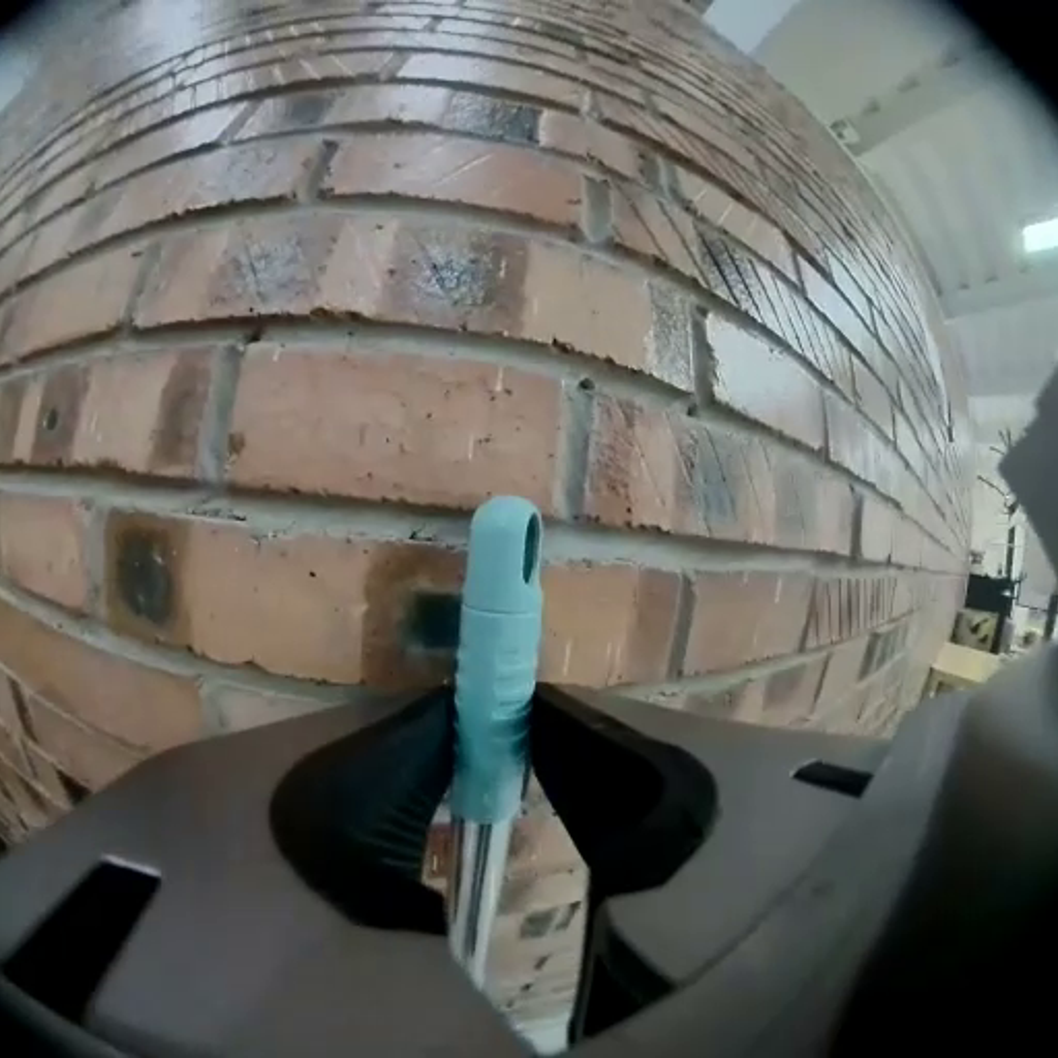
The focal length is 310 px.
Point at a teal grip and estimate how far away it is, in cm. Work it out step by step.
Pixel: (503, 585)
Opposite edges: (457, 657), (535, 663)
Apparent size = √((535 − 457)² + (663 − 657)²) = 78 px
True size ≈ 2.4 cm
Depth = focal length × true size / apparent size = 310 × 2.4 / 78 = 9.5 cm
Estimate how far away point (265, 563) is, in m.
0.087
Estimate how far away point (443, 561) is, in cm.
9.8
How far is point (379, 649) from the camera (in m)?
0.095
